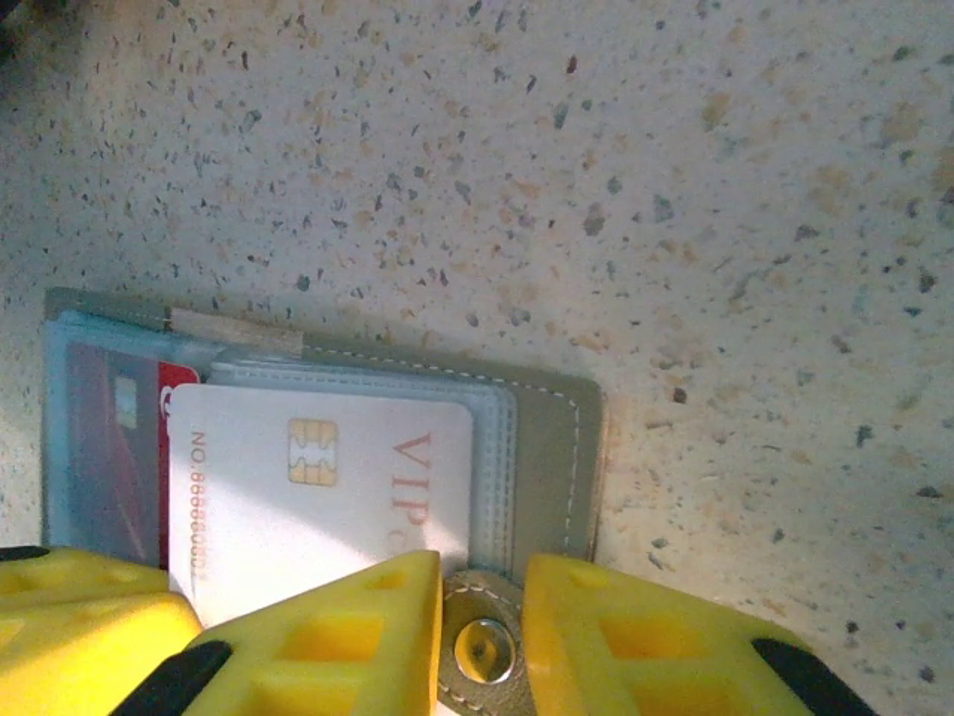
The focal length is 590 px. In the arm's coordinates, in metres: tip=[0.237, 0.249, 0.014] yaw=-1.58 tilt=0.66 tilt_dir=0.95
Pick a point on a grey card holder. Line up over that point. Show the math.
Grey card holder: pixel (558, 406)
Going straight down, the gripper lands at: (487, 580)
Error right in the image ≈ 0.010 m
Error up in the image ≈ 0.028 m
Image right, in the arm's axes = (cos(yaw), sin(yaw)) = (cos(-1.58), sin(-1.58)) = (-0.009, -1.000)
Image up, in the arm's axes = (-sin(yaw), cos(yaw)) = (1.000, -0.009)
Move = error right × image right + error up × image up = 0.010 × (-0.009, -1.000) + 0.028 × (1.000, -0.009) = (0.028, -0.010) m
New position = tip + move = (0.237, 0.249) + (0.028, -0.010) = (0.265, 0.239) m
Distance to move = √(0.028² + (-0.010)²) = 0.030 m
Lined up before the move (within 0.02 m)? 0.030 ≥ 0.02, so no
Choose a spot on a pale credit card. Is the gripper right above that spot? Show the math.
Pale credit card: pixel (300, 488)
Going straight down, the gripper lands at: (487, 580)
Error right in the image ≈ -0.033 m
Error up in the image ≈ 0.012 m
Image right, in the arm's axes = (cos(yaw), sin(yaw)) = (cos(-1.58), sin(-1.58)) = (-0.009, -1.000)
Image up, in the arm's axes = (-sin(yaw), cos(yaw)) = (1.000, -0.009)
Move = error right × image right + error up × image up = -0.033 × (-0.009, -1.000) + 0.012 × (1.000, -0.009) = (0.012, 0.033) m
New position = tip + move = (0.237, 0.249) + (0.012, 0.033) = (0.249, 0.282) m
Distance to move = √(0.012² + 0.033²) = 0.035 m
Lined up (within 0.02 m)? 0.035 ≥ 0.02, so no
